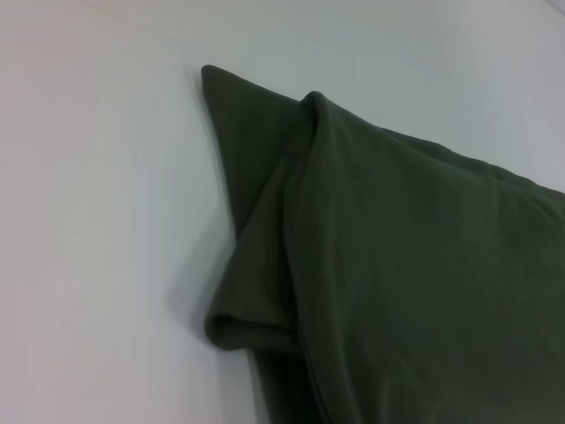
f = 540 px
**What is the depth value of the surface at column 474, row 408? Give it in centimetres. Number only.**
26

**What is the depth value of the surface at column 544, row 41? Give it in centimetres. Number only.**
77

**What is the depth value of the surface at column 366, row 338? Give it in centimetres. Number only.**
25

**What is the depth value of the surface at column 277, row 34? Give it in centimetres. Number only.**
36

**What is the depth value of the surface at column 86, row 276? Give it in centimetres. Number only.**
19

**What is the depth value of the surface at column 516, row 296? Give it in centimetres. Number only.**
34

